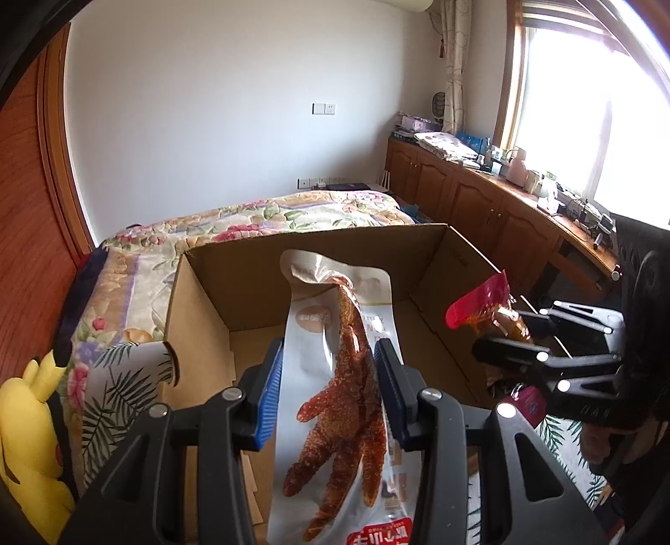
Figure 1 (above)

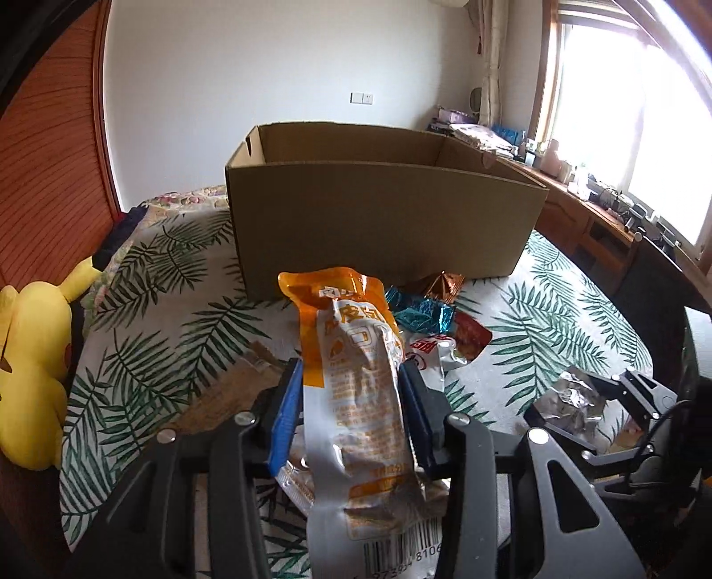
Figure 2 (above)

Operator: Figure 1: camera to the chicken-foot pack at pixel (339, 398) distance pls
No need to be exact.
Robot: 10 cm
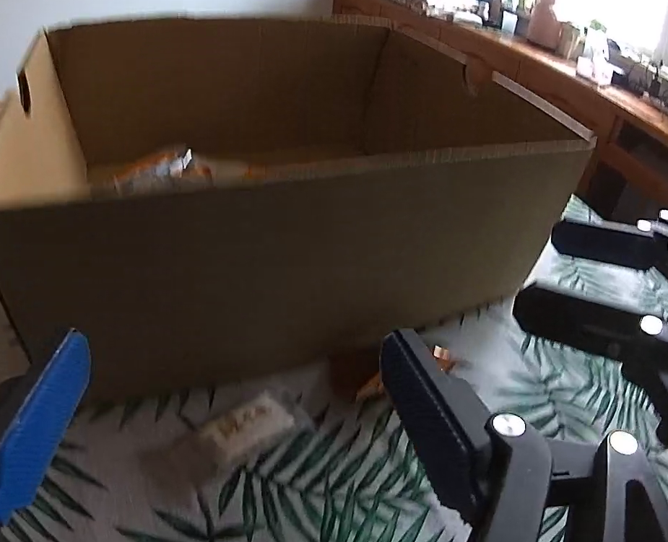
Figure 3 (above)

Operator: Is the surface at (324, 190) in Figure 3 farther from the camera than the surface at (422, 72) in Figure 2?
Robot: no
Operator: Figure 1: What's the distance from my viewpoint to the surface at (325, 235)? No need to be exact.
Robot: 25 cm
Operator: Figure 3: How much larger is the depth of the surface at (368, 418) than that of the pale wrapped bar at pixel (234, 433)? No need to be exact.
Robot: 4 cm
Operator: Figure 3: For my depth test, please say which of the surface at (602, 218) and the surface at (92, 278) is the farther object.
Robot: the surface at (602, 218)
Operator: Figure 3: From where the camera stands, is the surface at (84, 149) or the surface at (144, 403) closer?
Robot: the surface at (144, 403)
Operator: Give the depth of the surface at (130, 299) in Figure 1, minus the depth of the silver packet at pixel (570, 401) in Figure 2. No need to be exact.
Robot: 43 cm
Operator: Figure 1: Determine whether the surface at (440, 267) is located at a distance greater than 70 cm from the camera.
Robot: no
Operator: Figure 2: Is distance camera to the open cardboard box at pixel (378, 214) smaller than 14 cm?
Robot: no
